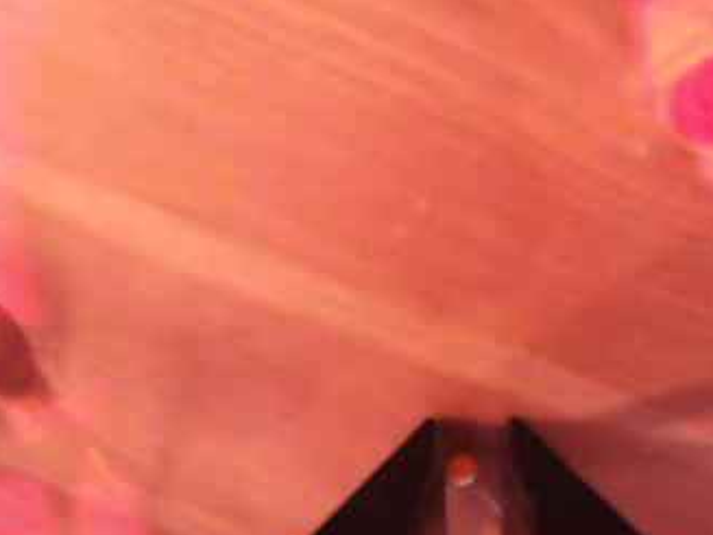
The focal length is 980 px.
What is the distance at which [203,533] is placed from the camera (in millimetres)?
147

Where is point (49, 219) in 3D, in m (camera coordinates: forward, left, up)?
(0.133, 0.040, 0.006)

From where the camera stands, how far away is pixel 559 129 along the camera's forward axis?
0.12m

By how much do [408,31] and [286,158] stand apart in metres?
0.02

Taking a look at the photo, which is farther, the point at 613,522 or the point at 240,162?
the point at 240,162

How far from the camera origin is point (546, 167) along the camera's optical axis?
0.385 ft

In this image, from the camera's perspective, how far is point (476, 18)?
0.370 ft

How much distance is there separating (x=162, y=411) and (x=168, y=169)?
35mm

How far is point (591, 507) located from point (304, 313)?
47 millimetres

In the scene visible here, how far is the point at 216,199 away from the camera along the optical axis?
12.8 cm

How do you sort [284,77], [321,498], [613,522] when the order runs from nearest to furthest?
1. [613,522]
2. [284,77]
3. [321,498]

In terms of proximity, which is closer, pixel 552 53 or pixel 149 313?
pixel 552 53

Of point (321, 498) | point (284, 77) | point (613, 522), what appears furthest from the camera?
point (321, 498)

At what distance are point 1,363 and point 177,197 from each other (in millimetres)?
37

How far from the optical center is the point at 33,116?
5.06 inches

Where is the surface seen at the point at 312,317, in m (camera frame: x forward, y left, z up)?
(0.131, 0.006, -0.007)

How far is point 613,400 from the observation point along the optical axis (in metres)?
0.13

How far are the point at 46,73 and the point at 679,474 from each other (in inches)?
3.77

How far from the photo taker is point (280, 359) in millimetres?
134

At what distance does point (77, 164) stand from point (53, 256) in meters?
0.01

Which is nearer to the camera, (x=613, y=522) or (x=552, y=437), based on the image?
(x=613, y=522)

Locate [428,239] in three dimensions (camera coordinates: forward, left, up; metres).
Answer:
(0.124, -0.009, 0.004)

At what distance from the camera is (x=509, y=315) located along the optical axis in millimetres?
125
